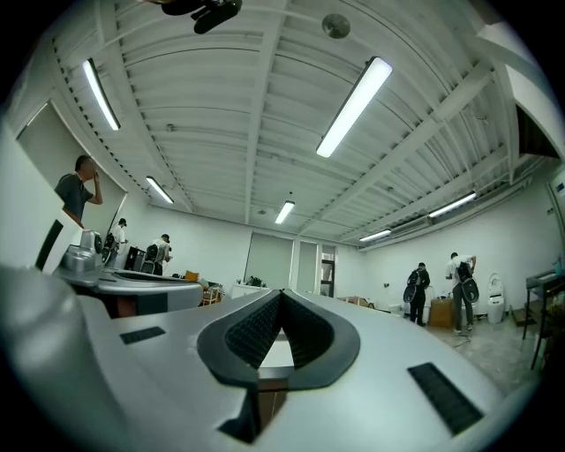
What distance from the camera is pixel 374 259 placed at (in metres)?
4.613

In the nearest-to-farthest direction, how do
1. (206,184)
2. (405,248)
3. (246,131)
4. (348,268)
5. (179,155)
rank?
1. (246,131)
2. (179,155)
3. (206,184)
4. (405,248)
5. (348,268)

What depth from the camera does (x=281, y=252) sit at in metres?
4.629

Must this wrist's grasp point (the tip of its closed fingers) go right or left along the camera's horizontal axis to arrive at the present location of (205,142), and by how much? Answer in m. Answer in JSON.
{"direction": "left", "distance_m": 1.199}

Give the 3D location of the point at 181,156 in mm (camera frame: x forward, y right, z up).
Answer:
(1962, -1878, 1278)

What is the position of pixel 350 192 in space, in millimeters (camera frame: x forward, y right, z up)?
(2308, 1288, 629)

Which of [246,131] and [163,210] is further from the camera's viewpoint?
[163,210]

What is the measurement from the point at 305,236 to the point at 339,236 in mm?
1344

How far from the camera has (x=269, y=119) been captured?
137.4cm

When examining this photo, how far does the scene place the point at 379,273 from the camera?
4.295 m

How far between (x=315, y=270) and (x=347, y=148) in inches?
167.20

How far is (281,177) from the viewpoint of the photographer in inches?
94.65

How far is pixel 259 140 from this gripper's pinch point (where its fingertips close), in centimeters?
204.1

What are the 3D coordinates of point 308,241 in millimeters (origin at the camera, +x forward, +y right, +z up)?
(5028, 999, -619)

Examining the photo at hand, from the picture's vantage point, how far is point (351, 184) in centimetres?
228.1

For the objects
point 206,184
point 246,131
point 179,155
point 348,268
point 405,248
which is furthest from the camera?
point 348,268

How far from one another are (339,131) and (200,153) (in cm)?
215.0

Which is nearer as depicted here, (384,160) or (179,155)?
(384,160)

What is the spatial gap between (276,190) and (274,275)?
2.906 meters

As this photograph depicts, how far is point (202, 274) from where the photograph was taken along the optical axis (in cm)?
360.6

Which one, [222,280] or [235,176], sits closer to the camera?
[235,176]

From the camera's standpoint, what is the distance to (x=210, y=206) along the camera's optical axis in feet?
12.549

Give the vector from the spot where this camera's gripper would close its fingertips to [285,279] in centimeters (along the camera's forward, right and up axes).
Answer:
(428.1, 11.2, -180.9)

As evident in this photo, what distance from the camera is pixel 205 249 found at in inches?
152.62

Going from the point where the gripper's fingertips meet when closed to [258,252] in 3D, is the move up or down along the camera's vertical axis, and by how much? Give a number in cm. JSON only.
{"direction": "down", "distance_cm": 85.2}

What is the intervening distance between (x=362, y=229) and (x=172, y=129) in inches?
203.13

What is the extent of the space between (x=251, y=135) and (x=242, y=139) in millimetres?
356
